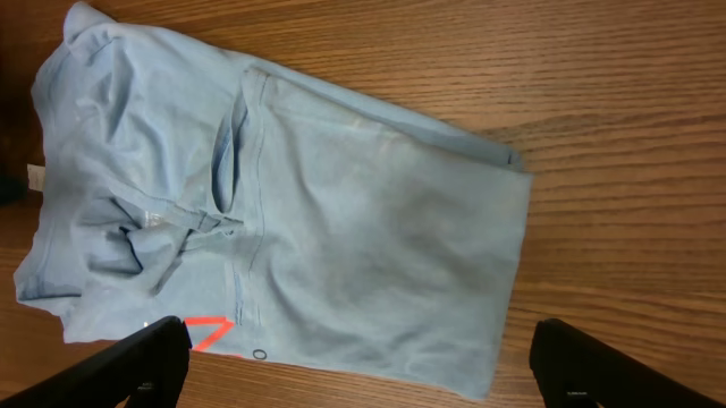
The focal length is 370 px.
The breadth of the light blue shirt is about 25.5 cm.
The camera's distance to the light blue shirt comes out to 31.3 cm.
